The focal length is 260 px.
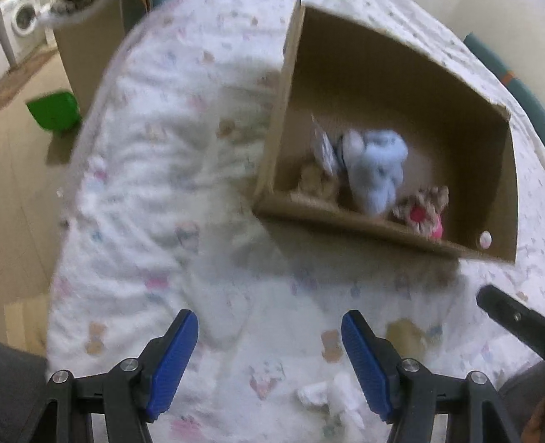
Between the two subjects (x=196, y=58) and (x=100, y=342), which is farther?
(x=196, y=58)

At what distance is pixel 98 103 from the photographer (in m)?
0.267

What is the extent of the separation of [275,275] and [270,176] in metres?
0.096

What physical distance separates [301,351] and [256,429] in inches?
2.90

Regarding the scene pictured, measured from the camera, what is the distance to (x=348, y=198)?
239 millimetres

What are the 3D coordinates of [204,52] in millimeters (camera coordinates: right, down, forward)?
(-101, -262, 322)

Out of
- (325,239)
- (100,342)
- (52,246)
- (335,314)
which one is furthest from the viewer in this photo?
(52,246)

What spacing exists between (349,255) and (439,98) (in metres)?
0.221

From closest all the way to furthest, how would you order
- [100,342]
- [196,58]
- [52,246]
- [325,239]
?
[100,342] < [325,239] < [196,58] < [52,246]

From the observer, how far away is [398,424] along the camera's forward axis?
0.045 meters

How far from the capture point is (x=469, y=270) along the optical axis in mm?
268

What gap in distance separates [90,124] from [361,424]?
44.4 centimetres

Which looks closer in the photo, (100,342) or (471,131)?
(100,342)

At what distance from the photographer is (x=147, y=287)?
0.608 feet

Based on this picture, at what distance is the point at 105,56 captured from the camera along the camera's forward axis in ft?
1.650

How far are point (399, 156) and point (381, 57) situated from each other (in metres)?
0.116

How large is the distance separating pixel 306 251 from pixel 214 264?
0.081 m

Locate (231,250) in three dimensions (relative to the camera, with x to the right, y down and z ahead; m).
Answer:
(-0.034, 0.023, 0.206)

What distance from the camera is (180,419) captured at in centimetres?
13.9

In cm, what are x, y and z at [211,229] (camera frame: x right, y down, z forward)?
(-5.0, 0.6, 20.8)

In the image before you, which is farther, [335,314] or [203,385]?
[335,314]

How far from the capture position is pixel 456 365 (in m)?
0.193

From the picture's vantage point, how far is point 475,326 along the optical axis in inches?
8.58
